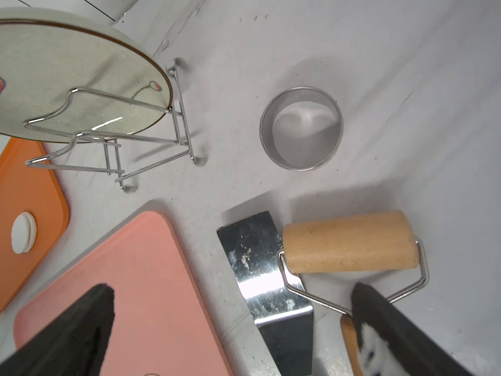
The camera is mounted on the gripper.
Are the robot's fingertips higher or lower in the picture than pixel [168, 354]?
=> The robot's fingertips are higher in the picture.
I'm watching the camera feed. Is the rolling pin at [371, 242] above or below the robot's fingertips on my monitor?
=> The rolling pin at [371, 242] appears above the robot's fingertips in the 2D image.
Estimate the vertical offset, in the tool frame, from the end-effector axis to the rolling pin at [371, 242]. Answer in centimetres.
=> Move the gripper 4.1 cm down.
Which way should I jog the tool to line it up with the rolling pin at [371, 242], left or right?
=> My answer: right.
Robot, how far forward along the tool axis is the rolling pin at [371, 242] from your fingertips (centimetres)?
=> The rolling pin at [371, 242] is 7.1 cm ahead.
